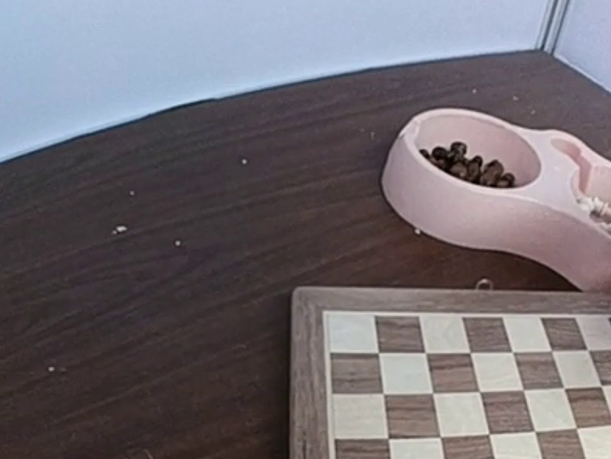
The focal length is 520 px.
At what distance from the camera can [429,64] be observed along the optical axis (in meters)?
0.708

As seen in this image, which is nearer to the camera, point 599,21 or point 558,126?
point 558,126

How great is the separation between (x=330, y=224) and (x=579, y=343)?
22.1cm

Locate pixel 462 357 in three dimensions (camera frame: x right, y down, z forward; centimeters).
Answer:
(10.1, 8.0, 31.7)

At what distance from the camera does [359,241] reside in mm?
427

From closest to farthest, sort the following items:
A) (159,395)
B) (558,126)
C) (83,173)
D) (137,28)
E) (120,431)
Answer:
(120,431) < (159,395) < (83,173) < (137,28) < (558,126)

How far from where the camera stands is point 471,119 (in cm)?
49.9

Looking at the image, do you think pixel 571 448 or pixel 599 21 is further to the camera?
pixel 599 21

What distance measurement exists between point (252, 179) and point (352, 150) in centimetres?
11.2

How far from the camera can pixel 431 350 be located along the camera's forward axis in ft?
1.050

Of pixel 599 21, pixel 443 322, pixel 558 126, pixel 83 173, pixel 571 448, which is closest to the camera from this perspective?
pixel 571 448

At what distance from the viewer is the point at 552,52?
0.864 metres

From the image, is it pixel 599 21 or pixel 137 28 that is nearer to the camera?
pixel 137 28

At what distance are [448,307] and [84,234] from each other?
0.987 feet

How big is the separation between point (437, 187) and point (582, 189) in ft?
0.562

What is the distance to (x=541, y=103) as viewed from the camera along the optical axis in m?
0.656

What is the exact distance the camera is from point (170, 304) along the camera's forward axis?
0.369m

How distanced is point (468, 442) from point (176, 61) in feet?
1.642

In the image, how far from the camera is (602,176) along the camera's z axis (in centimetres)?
45.9

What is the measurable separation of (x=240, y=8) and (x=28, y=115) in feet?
0.878

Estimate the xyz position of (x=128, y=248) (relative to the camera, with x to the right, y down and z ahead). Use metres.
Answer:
(-0.144, 0.013, 0.410)

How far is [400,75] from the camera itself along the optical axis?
67.2cm

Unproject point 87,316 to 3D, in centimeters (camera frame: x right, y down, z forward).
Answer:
(-16.0, 6.1, 35.7)
